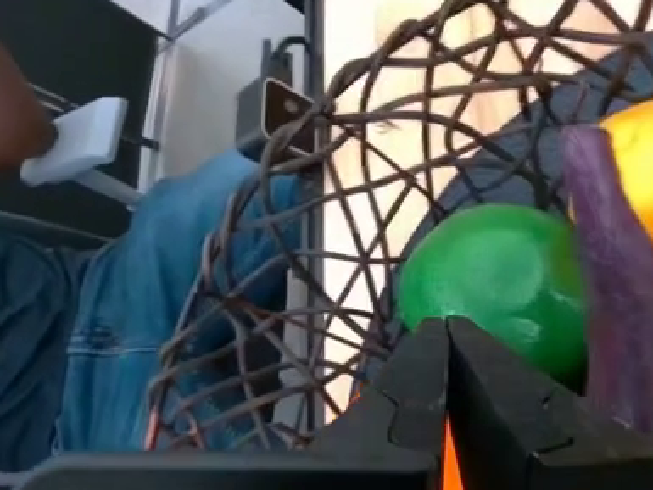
The spot at (343, 433) appears at a camera distance of sixty-one millimetres.
The camera is separated from the lime seen at (497, 282) by one hundred seventy-two millimetres.
The distance between the lens and the purple eggplant seen at (616, 282) is one hundred five millimetres.
The distance between the lens and the spot at (187, 63) is two thousand one hundred seventy-six millimetres.
Of the two, the spot at (530, 78) and the spot at (100, 129), the farther is the spot at (100, 129).
The spot at (540, 363) has a depth from the camera of one hundred sixty-six millimetres.
